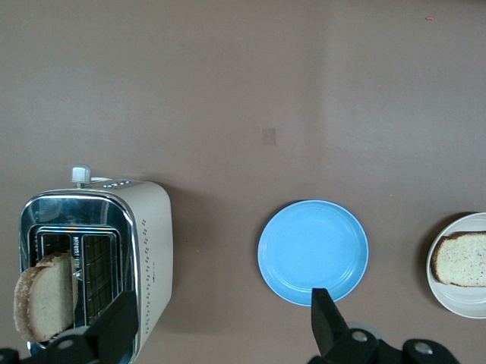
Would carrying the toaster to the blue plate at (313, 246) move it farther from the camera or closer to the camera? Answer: Farther
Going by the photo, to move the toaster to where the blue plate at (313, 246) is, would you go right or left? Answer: Right
